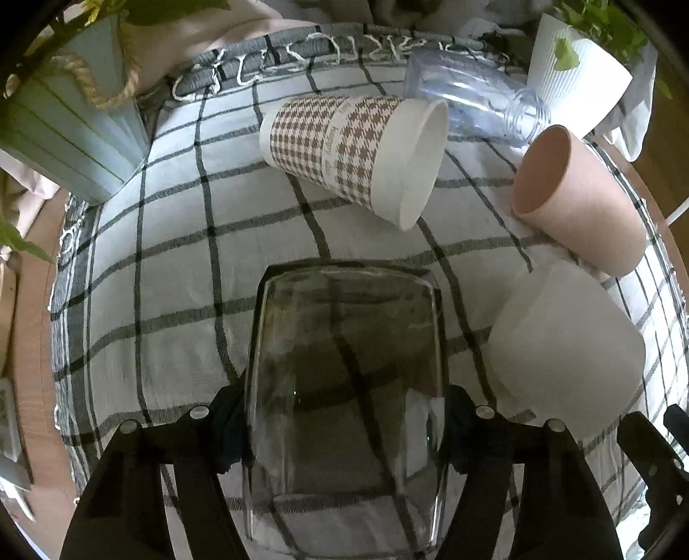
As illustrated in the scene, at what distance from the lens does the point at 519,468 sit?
0.319 ft

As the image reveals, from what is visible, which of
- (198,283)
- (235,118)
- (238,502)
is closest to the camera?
(238,502)

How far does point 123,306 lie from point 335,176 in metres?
0.154

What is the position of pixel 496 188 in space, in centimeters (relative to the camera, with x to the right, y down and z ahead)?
(11.4, -7.7, 15.9)

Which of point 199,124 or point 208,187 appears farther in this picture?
point 199,124

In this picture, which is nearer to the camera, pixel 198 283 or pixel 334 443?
pixel 334 443

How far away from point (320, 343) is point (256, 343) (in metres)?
0.020

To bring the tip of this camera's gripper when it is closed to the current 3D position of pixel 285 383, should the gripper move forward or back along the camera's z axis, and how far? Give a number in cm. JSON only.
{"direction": "back", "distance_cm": 5.5}

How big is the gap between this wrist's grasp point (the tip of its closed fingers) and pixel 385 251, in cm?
6.3

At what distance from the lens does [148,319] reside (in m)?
0.127

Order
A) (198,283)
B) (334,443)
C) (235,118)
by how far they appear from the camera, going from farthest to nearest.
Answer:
1. (235,118)
2. (198,283)
3. (334,443)

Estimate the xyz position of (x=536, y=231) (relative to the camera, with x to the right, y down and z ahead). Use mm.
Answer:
(137, -43, 145)

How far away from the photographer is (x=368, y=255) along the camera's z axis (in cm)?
14.0

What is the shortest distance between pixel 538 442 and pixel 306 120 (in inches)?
6.41

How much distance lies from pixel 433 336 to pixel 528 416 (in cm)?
9.5

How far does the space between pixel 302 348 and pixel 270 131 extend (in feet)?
0.386

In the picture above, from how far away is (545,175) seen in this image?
119 mm

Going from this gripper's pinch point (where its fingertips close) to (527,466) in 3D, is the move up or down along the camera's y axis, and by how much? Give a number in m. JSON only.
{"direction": "down", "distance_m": 0.019}

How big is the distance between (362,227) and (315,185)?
4.4 cm

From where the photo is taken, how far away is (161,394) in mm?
112

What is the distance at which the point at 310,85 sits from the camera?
20.9 cm

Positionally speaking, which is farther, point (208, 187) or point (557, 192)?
point (208, 187)

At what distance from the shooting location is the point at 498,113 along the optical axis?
152 millimetres

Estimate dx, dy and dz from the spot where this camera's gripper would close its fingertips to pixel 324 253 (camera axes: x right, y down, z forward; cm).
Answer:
(-0.9, -5.5, 1.0)

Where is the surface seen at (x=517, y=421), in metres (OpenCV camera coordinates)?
(0.095, 0.069, 0.106)

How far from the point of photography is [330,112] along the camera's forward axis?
0.339 feet

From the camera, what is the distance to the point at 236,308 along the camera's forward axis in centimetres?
12.9
